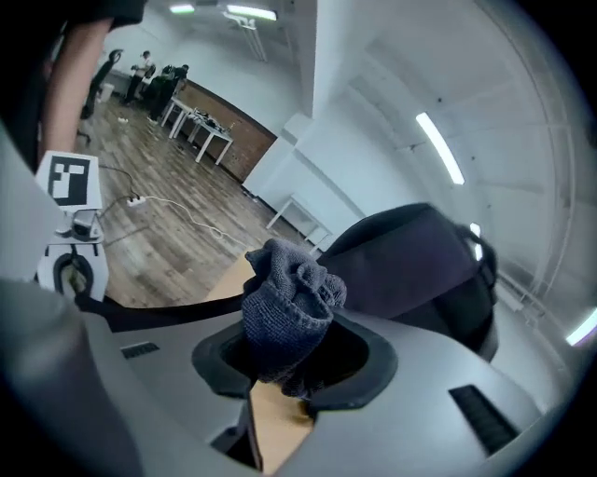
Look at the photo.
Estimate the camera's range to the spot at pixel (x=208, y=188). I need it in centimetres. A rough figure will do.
It's 206 centimetres away.

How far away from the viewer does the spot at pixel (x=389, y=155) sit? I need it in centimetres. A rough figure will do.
That's 254 centimetres.

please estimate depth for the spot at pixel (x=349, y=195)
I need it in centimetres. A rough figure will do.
It's about 301 centimetres away.

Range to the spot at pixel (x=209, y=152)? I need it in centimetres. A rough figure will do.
About 289 centimetres.

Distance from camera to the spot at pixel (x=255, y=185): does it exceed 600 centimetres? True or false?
false

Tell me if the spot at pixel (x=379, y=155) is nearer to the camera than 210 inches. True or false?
true

